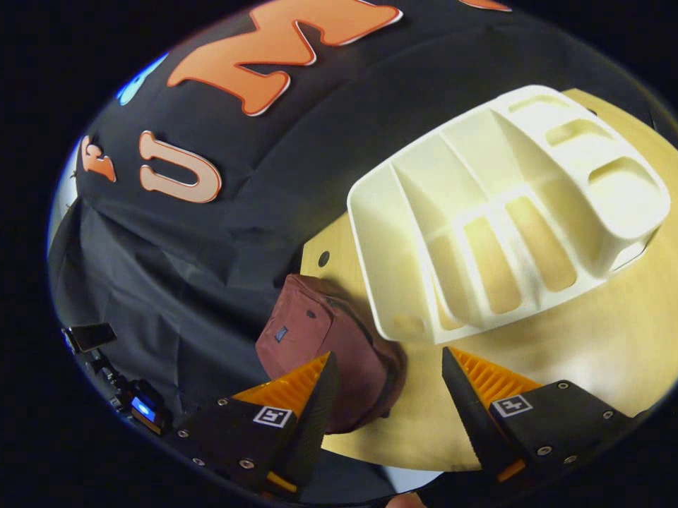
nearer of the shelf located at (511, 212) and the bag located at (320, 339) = shelf
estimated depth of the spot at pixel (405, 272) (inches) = 13.3
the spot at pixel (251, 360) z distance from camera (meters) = 0.757
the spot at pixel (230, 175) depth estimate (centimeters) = 48.9
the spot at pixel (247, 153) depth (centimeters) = 43.7
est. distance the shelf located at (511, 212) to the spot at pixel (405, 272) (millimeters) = 204
